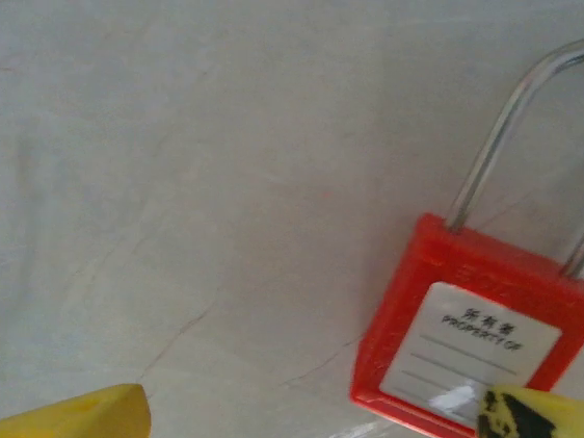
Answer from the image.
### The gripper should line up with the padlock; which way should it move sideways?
right

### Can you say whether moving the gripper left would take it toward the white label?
no

